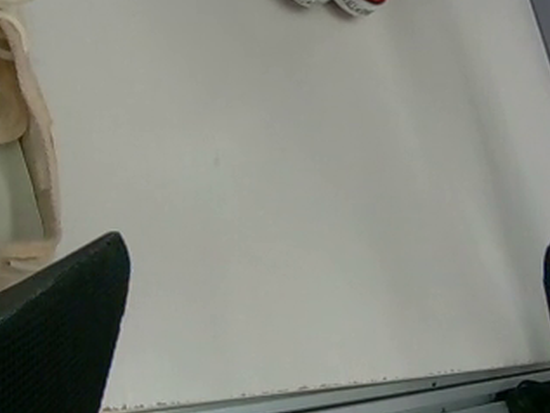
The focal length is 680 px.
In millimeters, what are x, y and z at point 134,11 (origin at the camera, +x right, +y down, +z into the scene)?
(-103, -145, 512)

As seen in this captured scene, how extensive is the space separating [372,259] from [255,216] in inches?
4.73

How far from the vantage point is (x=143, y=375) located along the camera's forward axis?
1.389 feet

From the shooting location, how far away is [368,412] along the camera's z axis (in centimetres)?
51.7

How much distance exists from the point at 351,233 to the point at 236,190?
0.115 metres

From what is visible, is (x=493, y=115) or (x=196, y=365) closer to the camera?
(x=196, y=365)

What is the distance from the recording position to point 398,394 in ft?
1.780

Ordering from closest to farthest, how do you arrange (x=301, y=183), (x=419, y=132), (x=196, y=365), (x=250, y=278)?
(x=196, y=365), (x=250, y=278), (x=301, y=183), (x=419, y=132)

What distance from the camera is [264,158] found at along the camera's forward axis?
0.541 meters

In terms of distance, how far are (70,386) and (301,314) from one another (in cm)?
39.5

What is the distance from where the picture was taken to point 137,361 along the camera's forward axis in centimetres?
42.4

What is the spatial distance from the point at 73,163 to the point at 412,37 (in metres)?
0.434

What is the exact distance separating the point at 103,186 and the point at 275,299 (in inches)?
5.72

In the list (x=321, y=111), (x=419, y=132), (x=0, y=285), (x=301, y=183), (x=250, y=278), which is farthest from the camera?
(x=419, y=132)

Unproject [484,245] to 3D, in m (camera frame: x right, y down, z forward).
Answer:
(0.216, 0.040, 0.684)

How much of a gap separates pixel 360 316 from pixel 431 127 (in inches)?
9.67

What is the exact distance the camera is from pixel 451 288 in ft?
2.064

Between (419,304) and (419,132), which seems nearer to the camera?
(419,304)

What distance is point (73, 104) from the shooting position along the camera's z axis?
0.455m

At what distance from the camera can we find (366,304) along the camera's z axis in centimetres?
55.6

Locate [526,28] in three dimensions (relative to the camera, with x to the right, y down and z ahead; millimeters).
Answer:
(361, -255, 932)

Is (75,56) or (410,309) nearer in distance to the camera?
(75,56)

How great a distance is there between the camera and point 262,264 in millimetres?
505
